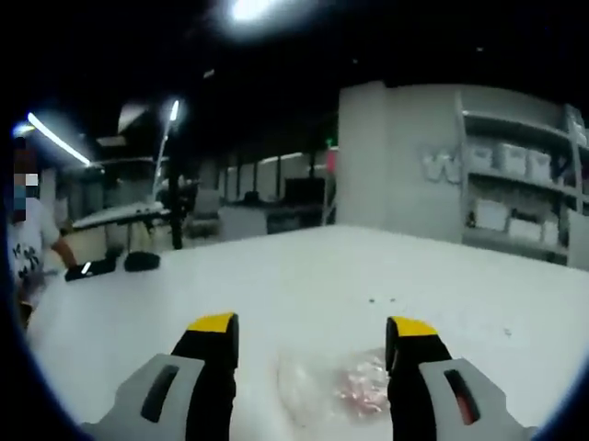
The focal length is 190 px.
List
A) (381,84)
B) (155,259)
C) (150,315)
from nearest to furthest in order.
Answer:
(150,315) → (155,259) → (381,84)

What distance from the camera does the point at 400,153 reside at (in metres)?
2.31

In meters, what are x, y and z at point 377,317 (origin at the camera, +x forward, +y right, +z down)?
(0.234, 0.097, 0.122)

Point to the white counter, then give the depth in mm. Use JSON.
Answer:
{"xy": [276, 266], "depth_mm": 415}

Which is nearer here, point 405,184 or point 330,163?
point 405,184

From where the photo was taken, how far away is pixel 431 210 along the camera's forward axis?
2.16 meters

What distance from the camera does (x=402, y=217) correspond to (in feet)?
7.89

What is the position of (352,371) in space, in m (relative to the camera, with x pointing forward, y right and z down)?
(0.145, 0.044, 0.137)

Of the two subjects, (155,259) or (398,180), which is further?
(398,180)

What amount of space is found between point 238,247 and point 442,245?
719mm

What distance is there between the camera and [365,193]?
2.64m

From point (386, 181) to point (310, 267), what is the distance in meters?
2.38

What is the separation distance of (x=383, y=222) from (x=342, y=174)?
0.94m

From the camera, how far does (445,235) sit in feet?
6.70

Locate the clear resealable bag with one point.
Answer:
(345, 386)

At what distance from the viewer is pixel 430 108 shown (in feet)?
6.26

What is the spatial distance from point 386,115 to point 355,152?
752 mm

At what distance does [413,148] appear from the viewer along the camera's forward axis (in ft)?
7.18

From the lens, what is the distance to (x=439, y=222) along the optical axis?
209.9 centimetres
